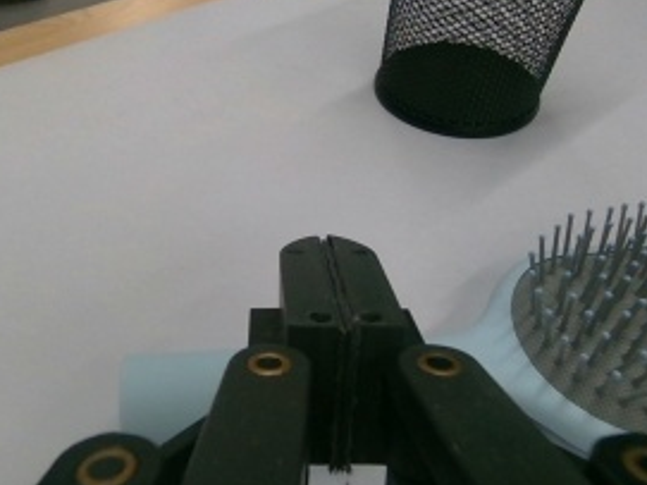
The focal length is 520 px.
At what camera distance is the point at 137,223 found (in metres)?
0.20

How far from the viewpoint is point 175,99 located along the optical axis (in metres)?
0.26

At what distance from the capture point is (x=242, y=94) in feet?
0.89

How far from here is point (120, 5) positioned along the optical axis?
38.2 centimetres

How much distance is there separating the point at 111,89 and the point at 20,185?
8.1 centimetres

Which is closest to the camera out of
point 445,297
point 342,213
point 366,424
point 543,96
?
point 366,424

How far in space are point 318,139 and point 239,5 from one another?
0.513ft

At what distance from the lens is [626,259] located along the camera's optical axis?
17.9 cm

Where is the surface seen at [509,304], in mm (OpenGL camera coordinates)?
(60, -20, -177)

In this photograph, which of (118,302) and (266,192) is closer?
(118,302)

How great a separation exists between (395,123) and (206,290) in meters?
0.13

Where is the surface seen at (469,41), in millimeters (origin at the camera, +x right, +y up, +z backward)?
(60, 84, -225)

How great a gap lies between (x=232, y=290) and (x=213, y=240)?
0.03m

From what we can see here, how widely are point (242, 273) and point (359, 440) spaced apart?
0.11m

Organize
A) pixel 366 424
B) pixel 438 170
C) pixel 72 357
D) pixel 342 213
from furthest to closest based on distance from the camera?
pixel 438 170 → pixel 342 213 → pixel 72 357 → pixel 366 424

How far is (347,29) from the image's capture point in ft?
1.07

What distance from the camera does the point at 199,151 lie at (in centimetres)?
23.4

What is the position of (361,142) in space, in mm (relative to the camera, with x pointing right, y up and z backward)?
(17, 47, -246)

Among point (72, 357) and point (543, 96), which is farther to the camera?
point (543, 96)

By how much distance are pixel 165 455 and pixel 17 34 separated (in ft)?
1.26

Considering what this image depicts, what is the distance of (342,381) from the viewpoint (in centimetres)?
7.8

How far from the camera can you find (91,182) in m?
0.22

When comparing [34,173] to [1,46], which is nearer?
[34,173]
